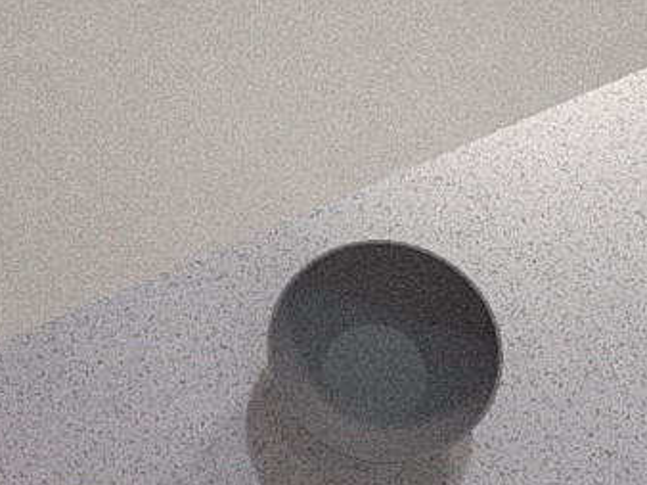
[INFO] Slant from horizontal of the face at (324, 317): 50 degrees
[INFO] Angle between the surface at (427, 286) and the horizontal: 60 degrees
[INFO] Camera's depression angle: 62 degrees
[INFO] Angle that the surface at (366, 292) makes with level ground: 51 degrees
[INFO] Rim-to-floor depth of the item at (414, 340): 75 millimeters
